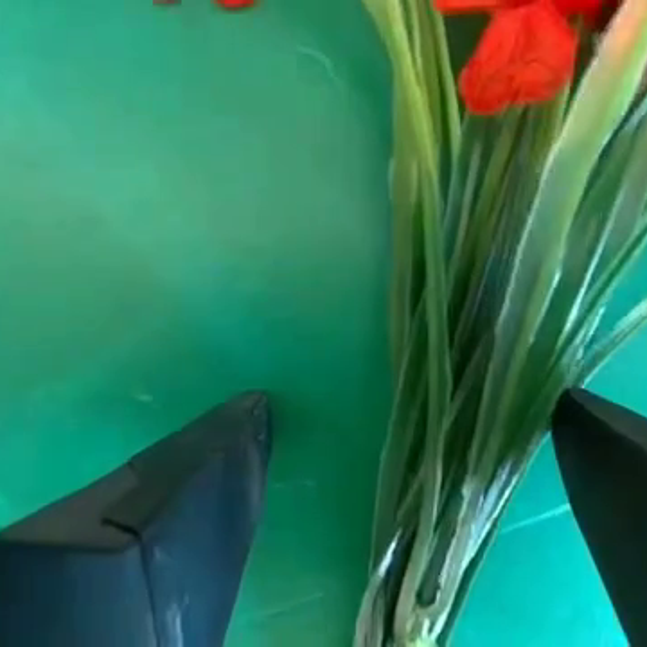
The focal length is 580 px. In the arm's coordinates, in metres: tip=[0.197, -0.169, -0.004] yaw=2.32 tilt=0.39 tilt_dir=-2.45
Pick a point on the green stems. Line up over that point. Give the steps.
Green stems: at (471, 414)
Where the gripper would land: (409, 421)
Gap right in the image ≈ 0.011 m
Gap up in the image ≈ 0.003 m
Image right, in the arm's axes = (cos(yaw), sin(yaw)) = (cos(2.32), sin(2.32)) = (-0.681, 0.732)
Image up, in the arm's axes = (-sin(yaw), cos(yaw)) = (-0.732, -0.681)
Move = gap right × image right + gap up × image up = 0.011 × (-0.681, 0.732) + 0.003 × (-0.732, -0.681) = (-0.010, 0.006) m
New position = tip + move = (0.197, -0.169) + (-0.010, 0.006) = (0.187, -0.163) m
Length of the move = √((-0.010)² + 0.006²) = 0.012 m
Lined up before moving (within 0.02 m)? 0.012 < 0.02, so yes
